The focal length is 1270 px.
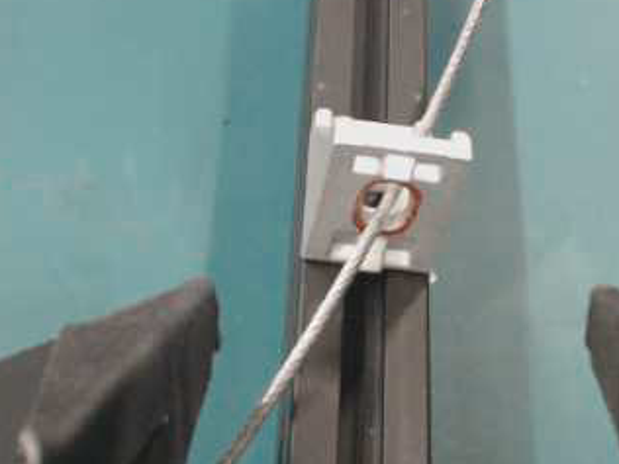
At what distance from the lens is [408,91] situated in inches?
8.48

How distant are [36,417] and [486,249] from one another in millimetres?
153

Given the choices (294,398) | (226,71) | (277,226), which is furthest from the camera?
(226,71)

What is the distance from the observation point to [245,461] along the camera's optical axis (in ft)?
0.685

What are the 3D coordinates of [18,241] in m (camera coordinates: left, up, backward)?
(0.051, -0.002, -0.229)

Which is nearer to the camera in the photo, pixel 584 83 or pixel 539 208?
pixel 539 208

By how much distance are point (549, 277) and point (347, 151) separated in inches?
3.36

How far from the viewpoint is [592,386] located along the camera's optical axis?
8.99 inches

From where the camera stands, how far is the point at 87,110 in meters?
0.249

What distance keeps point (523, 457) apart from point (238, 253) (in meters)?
0.063

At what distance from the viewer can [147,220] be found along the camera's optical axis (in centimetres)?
23.5

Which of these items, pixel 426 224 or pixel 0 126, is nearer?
pixel 426 224

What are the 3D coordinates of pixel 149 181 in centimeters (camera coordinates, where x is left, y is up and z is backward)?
(3.0, 0.9, -24.1)

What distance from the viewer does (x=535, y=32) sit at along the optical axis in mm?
284

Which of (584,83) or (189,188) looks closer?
(189,188)

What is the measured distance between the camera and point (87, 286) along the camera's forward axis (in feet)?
0.738

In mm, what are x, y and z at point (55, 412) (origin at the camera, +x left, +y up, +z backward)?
(21, -15, -105)

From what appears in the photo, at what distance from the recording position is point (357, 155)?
171mm

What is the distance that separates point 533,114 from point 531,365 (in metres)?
0.063

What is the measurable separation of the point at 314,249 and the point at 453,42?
106mm

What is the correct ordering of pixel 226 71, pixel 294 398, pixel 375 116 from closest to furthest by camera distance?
1. pixel 294 398
2. pixel 375 116
3. pixel 226 71

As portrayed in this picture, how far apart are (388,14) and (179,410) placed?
10.5cm

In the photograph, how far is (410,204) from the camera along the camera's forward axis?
0.585 feet
